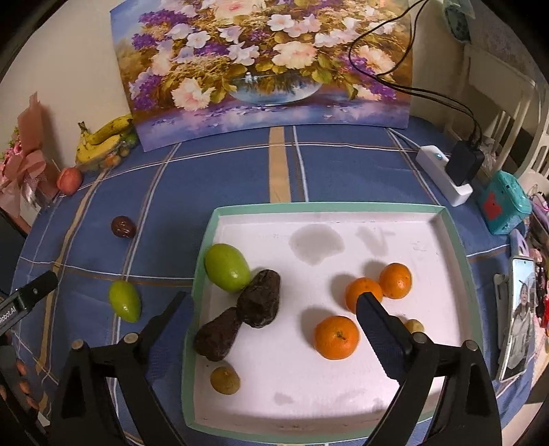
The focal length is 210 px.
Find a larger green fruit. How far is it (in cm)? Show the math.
Location: (227, 268)
Edge pixels: (214, 244), (238, 290)
Apparent size = √((238 - 214)² + (290 - 244)²) = 52 px
Physical size ≈ 4.8 cm
Distance from the camera = focal length × physical size / apparent size = 210 × 4.8 / 52 = 19.4 cm
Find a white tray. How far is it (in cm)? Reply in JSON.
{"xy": [294, 395], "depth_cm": 14.4}
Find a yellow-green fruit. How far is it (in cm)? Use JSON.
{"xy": [223, 380], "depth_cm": 13.9}
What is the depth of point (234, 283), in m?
0.182
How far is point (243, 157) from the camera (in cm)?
31.2
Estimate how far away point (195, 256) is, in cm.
23.0
